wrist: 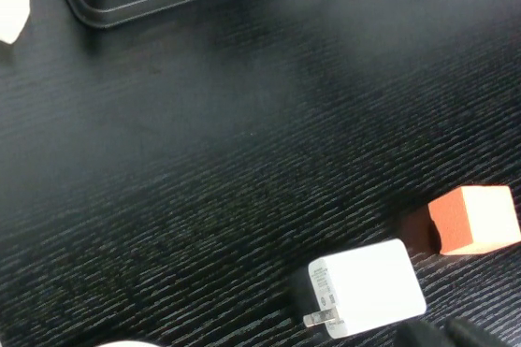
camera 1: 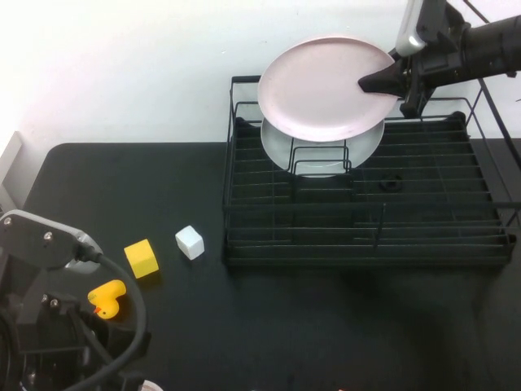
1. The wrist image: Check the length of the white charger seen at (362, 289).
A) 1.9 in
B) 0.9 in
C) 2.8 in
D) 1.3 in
C
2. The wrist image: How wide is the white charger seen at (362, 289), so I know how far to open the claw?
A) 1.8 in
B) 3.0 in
A
